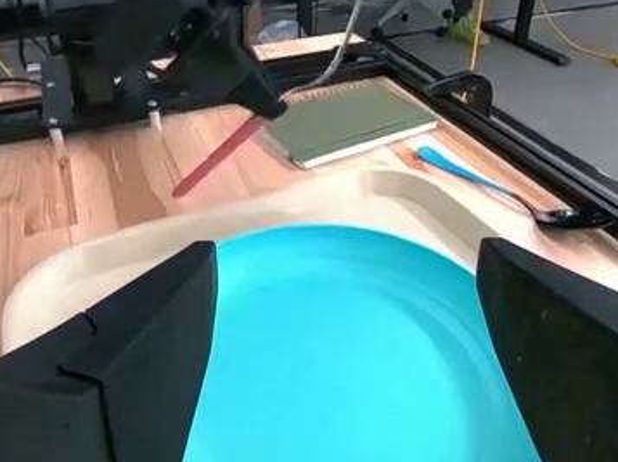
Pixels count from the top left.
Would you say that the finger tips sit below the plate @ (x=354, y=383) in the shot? nope
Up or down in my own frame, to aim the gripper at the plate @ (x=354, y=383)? down
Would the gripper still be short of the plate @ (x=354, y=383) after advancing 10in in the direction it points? nope
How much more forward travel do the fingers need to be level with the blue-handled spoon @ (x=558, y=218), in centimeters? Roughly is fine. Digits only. 35
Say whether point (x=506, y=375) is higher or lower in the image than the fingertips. lower
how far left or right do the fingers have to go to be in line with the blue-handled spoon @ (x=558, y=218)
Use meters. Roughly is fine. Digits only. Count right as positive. 0.21
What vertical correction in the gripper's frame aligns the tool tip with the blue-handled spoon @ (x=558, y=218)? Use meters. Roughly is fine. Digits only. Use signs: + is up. -0.16
